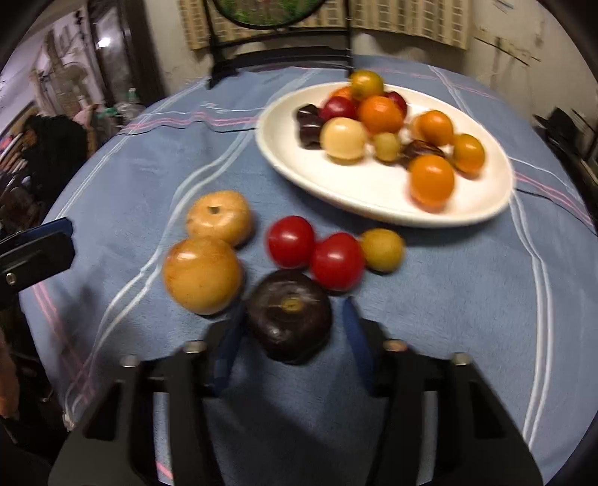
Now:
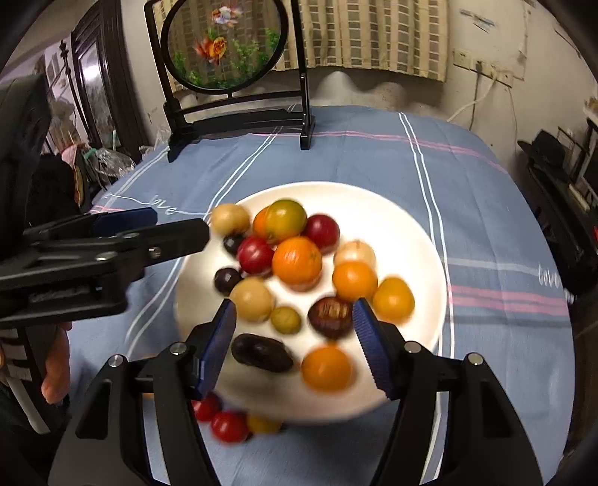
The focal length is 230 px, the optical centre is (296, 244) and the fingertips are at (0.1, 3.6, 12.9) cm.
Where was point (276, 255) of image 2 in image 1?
[364, 106]
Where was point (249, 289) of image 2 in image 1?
[343, 123]
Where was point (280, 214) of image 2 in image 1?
[363, 80]
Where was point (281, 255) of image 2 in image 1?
[370, 105]
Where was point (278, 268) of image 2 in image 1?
[366, 116]
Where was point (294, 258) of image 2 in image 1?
[383, 106]
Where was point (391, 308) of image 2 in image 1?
[470, 151]
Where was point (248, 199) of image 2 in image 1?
[316, 87]
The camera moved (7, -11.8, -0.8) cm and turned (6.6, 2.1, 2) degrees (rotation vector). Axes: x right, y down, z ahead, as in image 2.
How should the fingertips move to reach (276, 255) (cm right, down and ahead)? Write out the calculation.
Same point in image 1: (364, 106)
Lens distortion: too large to triangulate
Depth by eye ≈ 20.3 cm
Right of the camera = (x − centre x) × depth ÷ focal length = (276 − 296) × 20.3 ÷ 230 = -1.8 cm
Down from the camera = (y − centre y) × depth ÷ focal length = (255 − 244) × 20.3 ÷ 230 = 1.0 cm
Offset = (right, down, depth) − fingertips = (-1.8, 1.0, 20.3) − (0.1, 3.6, 12.9) = (-1.9, -2.6, 7.4) cm
Is that point where the fingertips would close? no
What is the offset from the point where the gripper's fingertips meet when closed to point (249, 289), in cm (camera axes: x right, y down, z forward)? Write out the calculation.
Same point in image 1: (343, 123)
Lens distortion: too large to triangulate
Depth by eye ≈ 18.6 cm
Right of the camera = (x − centre x) × depth ÷ focal length = (249 − 296) × 18.6 ÷ 230 = -3.8 cm
Down from the camera = (y − centre y) × depth ÷ focal length = (289 − 244) × 18.6 ÷ 230 = 3.6 cm
Offset = (right, down, depth) − fingertips = (-3.8, 3.6, 18.6) − (0.1, 3.6, 12.9) = (-3.9, 0.0, 5.7) cm
Is that point where the fingertips would close? no
